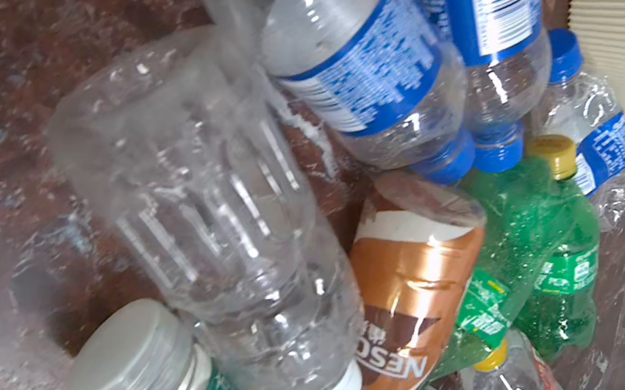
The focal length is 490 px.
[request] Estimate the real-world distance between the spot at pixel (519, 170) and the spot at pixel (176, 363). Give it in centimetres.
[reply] My estimate is 20.6 centimeters.
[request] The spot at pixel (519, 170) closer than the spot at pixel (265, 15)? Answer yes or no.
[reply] No
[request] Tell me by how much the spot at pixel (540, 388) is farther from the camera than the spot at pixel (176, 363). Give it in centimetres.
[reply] Something like 16.4 centimeters.
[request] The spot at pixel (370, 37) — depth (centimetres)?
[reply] Roughly 15.9 centimeters from the viewpoint.
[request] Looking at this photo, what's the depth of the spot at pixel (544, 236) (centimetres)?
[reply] 28.0 centimeters from the camera.
